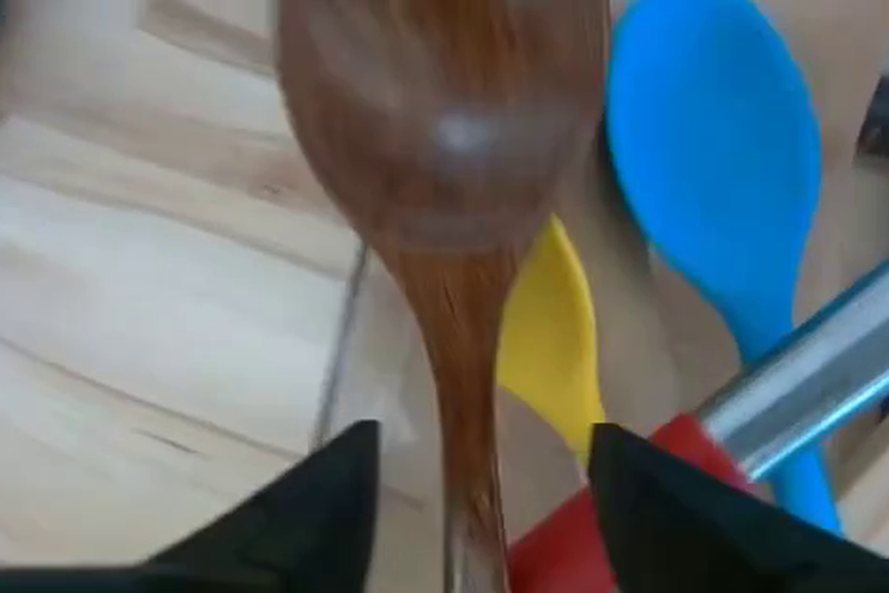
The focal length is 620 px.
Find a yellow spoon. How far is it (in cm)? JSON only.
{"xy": [552, 350], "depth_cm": 12.8}
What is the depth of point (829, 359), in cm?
11.0
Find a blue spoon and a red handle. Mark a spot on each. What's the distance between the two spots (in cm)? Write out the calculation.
Blue spoon: at (712, 153), depth ≈ 12.2 cm
Red handle: at (552, 548), depth ≈ 12.7 cm
Gap across the image ≈ 8.6 cm
Depth gap = 12.7 - 12.2 = 0.5 cm
Distance = √(gap across the image² + depth gap²) = √(8.6² + 0.5²) = 8.6 cm
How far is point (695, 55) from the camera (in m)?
0.120
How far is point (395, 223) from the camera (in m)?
0.112
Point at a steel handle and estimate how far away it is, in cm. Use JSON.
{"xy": [882, 340], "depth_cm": 10.8}
